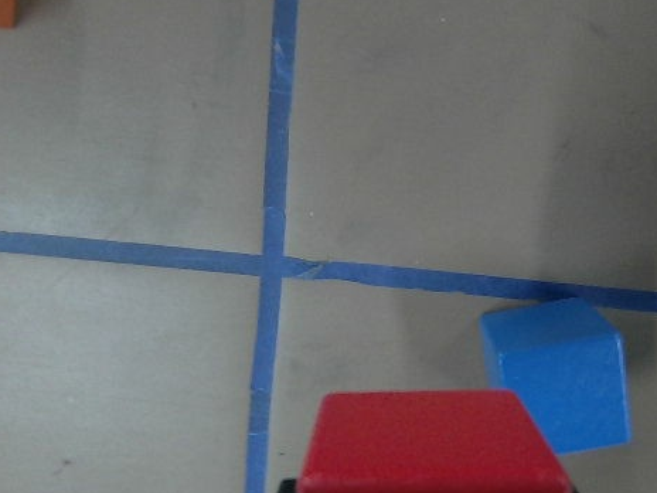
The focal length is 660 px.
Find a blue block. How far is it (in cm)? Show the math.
Location: (555, 353)
Edges: (545, 304), (570, 451)
Size in the image = √((570 − 545)² + (451 − 304)²) = 149 px
Physical size ≈ 6.4 cm
Depth = focal length × physical size / size in the image = 660 × 6.4 / 149 = 28.3 cm
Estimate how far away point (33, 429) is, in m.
0.320
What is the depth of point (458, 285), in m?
0.302
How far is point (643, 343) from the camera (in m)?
0.310
